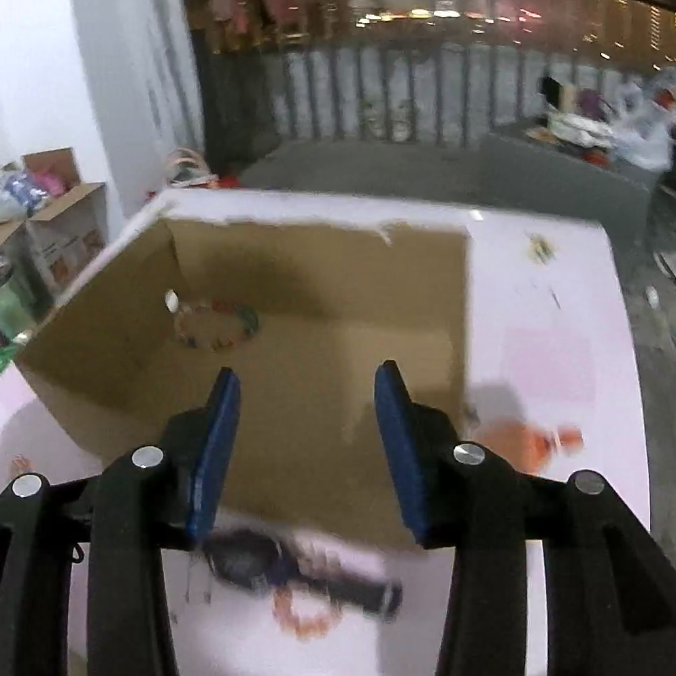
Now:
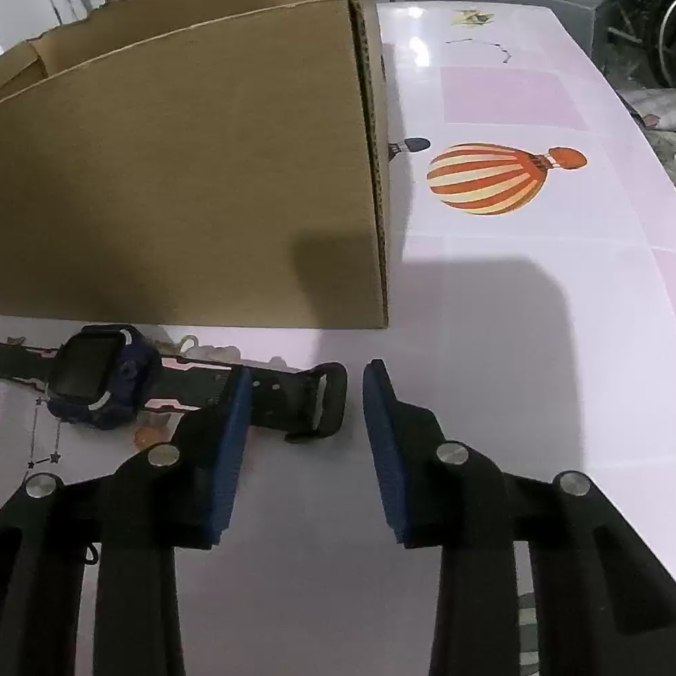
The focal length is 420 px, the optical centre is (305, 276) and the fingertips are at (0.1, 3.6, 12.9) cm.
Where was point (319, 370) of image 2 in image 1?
[390, 582]
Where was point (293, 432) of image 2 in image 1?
[368, 606]
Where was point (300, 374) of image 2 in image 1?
[377, 579]
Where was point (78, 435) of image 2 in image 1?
[222, 586]
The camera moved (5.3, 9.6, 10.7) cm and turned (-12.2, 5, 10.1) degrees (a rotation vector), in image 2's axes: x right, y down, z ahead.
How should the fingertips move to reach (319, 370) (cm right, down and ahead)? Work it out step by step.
In image 1: (390, 582)
Lens distortion: too large to triangulate
Depth ≈ 13.1 cm
Right of the camera = (x - centre x) * depth / focal length = (319 - 305) * 13.1 / 420 = 0.4 cm
Down from the camera = (y - centre y) * depth / focal length = (370 - 276) * 13.1 / 420 = 2.9 cm
From the fingertips = (right, down, depth) - fingertips = (0.4, 2.9, 13.1) - (0.1, 3.6, 12.9) = (0.3, -0.7, 0.2) cm
Would the fingertips close on that exact spot? yes
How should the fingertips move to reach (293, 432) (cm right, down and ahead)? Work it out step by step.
In image 1: (368, 606)
Lens distortion: too large to triangulate
Depth ≈ 12.5 cm
Right of the camera ≈ -0.4 cm
Down from the camera ≈ 4.9 cm
From the fingertips = (right, down, depth) - fingertips = (-0.4, 4.9, 12.5) - (0.1, 3.6, 12.9) = (-0.5, 1.3, -0.4) cm
Would the fingertips close on that exact spot? maybe
